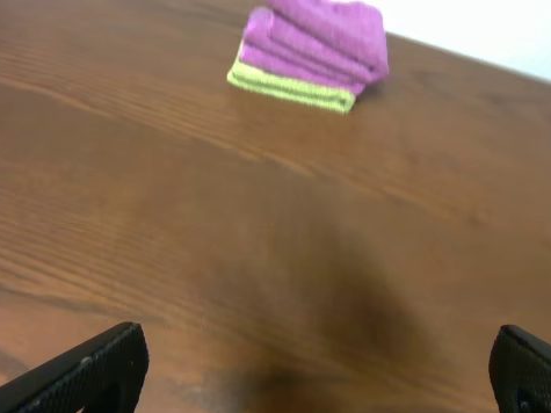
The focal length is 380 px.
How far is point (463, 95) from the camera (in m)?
0.52
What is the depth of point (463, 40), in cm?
60.2
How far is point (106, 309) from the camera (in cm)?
27.1
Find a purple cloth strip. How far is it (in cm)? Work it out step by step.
Position in the image: (343, 23)
Edge pixels: (276, 41), (385, 41)
Apparent span = 385 − 276 = 109 px
Actual span ≈ 12.5 cm
Distance from the camera = focal length × actual span / apparent span = 380 × 12.5 / 109 = 43.6 cm
